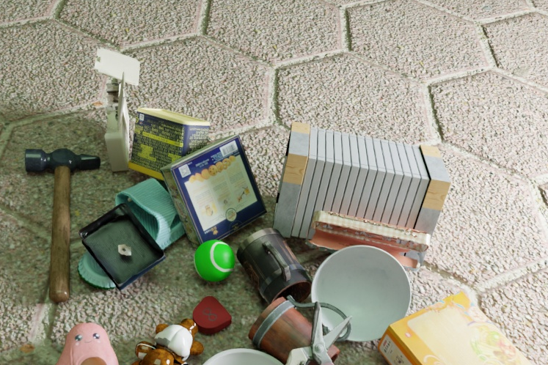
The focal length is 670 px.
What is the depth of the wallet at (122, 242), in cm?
102.5
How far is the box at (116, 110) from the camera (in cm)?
117.6
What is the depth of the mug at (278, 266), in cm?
102.8
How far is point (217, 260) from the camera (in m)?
1.022
